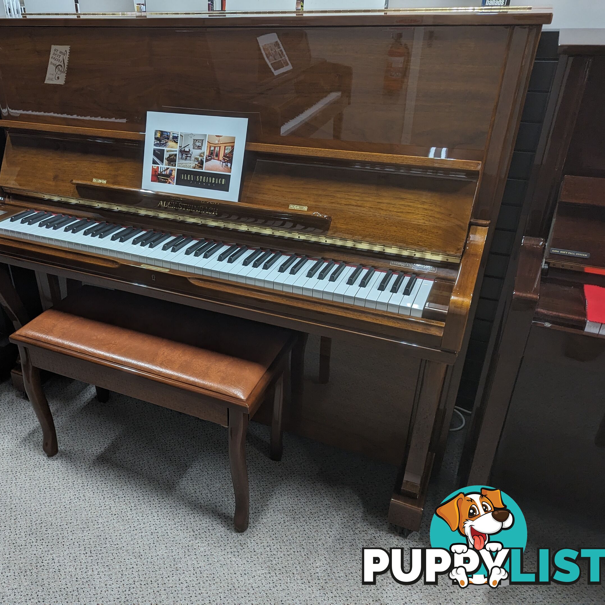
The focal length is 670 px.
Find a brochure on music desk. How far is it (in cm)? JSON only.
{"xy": [194, 155], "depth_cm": 179.9}
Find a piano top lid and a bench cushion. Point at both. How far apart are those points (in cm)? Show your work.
Piano top lid: at (285, 18), depth: about 162.3 cm
Bench cushion: at (160, 341), depth: about 179.9 cm
Difference across the image: about 85.9 cm
Depth difference = 179.9 - 162.3 = 17.6 cm
Total distance = sqrt(difference across the image^2 + depth difference^2) = sqrt(85.9^2 + 17.6^2) = 87.7 cm
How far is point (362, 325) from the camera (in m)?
1.537
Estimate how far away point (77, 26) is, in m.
1.844
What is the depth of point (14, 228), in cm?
193.7
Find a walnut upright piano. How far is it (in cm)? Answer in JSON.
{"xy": [303, 202], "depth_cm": 170.6}
